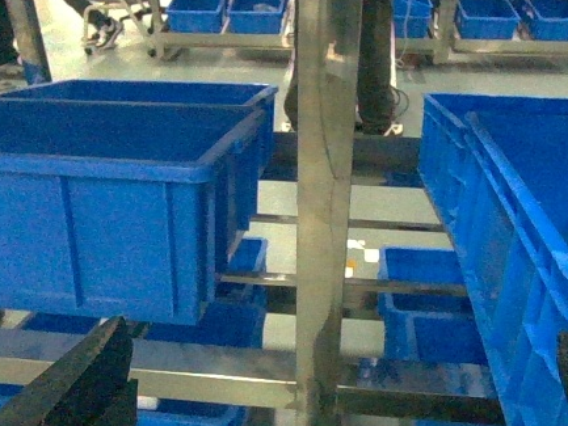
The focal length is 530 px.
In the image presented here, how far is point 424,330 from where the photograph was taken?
947 millimetres

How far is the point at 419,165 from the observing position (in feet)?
3.357

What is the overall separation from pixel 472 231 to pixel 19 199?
1.558ft

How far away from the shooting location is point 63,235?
1.687ft

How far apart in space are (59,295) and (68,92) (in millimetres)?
615

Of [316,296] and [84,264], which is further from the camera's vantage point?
[84,264]

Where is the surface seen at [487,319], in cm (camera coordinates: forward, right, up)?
(50.5, 19.5, -10.2)

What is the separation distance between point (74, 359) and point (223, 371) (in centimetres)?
43.5

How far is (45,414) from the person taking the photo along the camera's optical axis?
7.4cm

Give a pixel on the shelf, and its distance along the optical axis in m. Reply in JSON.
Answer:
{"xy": [328, 138], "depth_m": 0.360}

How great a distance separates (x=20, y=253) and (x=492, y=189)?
0.474 meters

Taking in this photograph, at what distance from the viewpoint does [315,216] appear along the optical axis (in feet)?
1.289

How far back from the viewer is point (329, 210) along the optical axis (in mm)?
389

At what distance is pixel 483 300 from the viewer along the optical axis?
53.0cm

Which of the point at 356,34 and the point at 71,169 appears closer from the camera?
the point at 356,34

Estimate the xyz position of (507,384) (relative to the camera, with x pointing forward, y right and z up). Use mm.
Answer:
(418, 177, -137)

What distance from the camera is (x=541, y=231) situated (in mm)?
375

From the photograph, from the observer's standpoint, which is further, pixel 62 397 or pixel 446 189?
pixel 446 189
